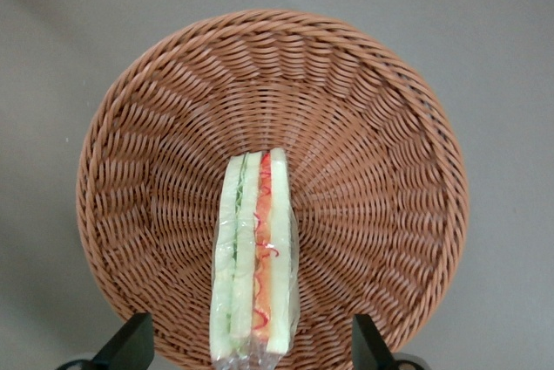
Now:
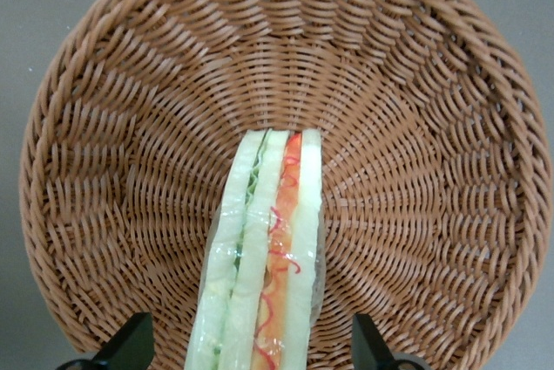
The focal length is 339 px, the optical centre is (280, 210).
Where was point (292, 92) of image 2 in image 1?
[259, 120]
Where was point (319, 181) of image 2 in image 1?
[286, 187]
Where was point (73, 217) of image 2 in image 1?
[118, 243]
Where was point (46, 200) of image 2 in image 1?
[98, 234]
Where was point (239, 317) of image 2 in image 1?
[240, 291]
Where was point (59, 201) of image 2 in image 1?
[107, 233]
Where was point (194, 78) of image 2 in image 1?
[185, 124]
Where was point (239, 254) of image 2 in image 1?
[235, 250]
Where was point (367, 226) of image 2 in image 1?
[336, 211]
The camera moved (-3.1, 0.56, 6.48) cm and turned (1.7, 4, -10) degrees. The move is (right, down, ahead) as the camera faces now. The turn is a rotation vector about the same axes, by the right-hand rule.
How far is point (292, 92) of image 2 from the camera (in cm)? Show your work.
Same point in image 1: (259, 120)
Lens distortion: small
Corrected for the turn = (259, 120) rotated by (-1.7, -4, 10) degrees = (251, 126)
Disparity in x = 251 - 292 = -41 px
Pixels from centre = 251 - 280 = -29 px
Depth = (focal length * move right - pixels from centre * move ahead) / disparity = (339 * (-3.1) - (-29) * 6.48) / (-41) = (-1050.9 - (-187.92)) / (-41) = -862.98 / (-41) = 21.0 cm
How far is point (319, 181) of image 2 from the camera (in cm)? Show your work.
Same point in image 1: (286, 187)
Lens distortion: small
Corrected for the turn = (286, 187) rotated by (-1.7, -4, 10) degrees = (265, 196)
Disparity in x = 265 - 319 = -54 px
Pixels from centre = 265 - 280 = -15 px
Depth = (focal length * move right - pixels from centre * move ahead) / disparity = (339 * (-3.1) - (-15) * 6.48) / (-54) = (-1050.9 - (-97.2)) / (-54) = -953.7 / (-54) = 17.7 cm
